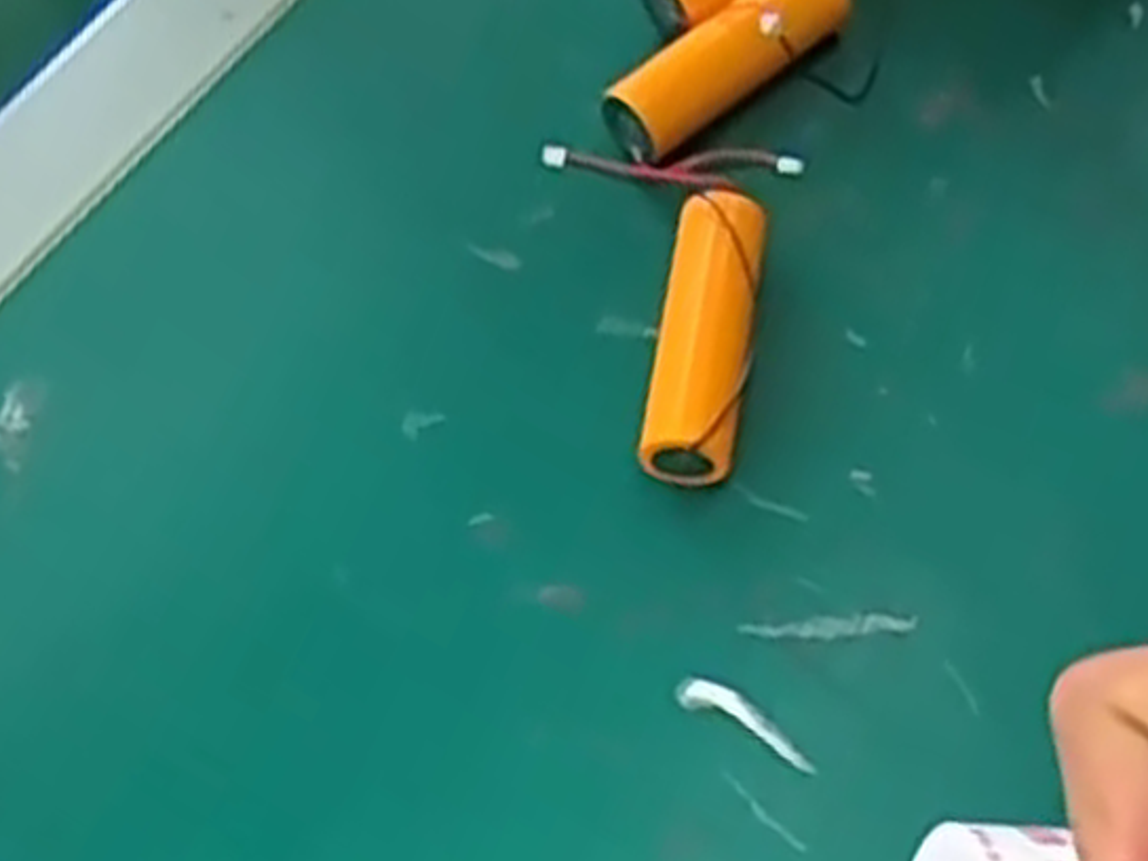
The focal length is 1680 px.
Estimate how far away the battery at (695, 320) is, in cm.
40.9
